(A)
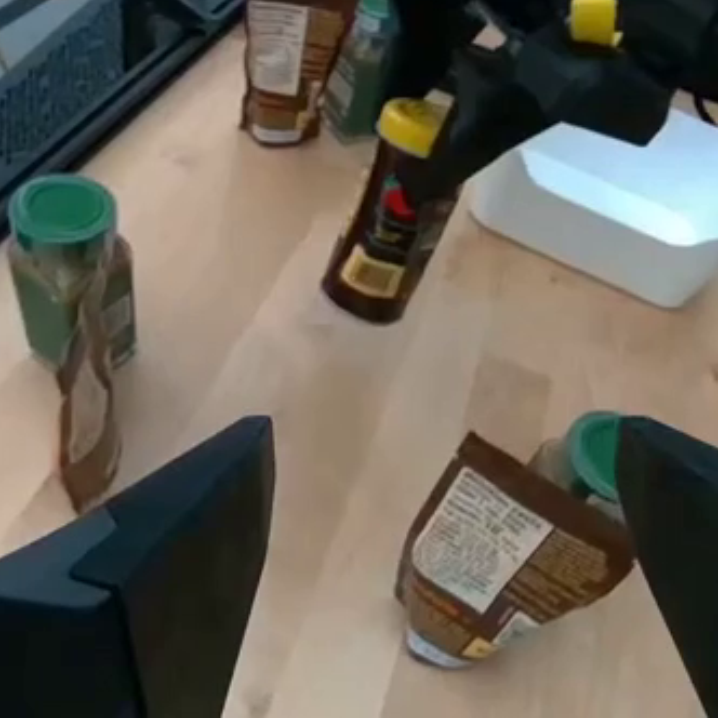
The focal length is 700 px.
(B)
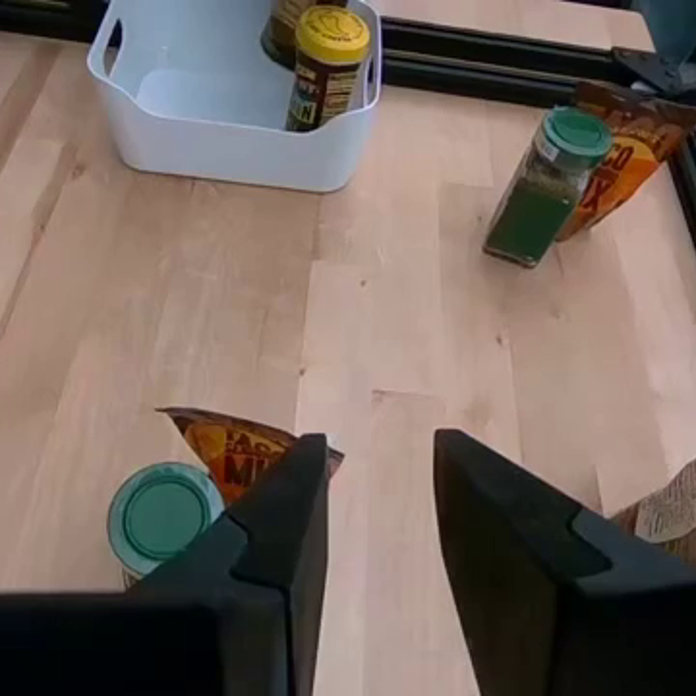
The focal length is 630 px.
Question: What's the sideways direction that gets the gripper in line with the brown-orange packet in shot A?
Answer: right

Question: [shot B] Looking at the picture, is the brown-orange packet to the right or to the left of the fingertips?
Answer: left

